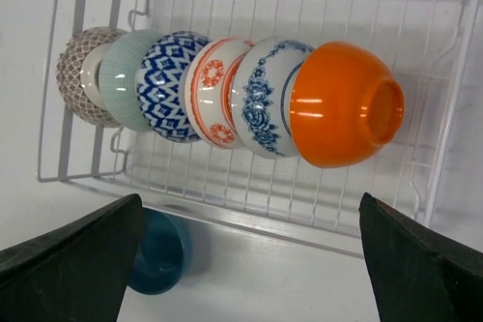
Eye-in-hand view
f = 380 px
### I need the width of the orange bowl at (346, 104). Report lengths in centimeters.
About 9.7 cm.

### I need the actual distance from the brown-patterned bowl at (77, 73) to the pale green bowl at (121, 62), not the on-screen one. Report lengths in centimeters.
About 5.5 cm.

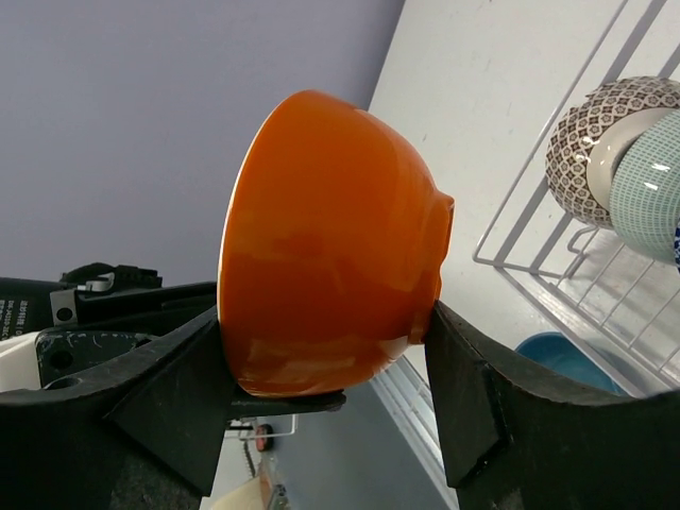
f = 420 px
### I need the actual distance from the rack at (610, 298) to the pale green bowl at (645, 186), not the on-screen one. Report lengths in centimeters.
About 17.2 cm.

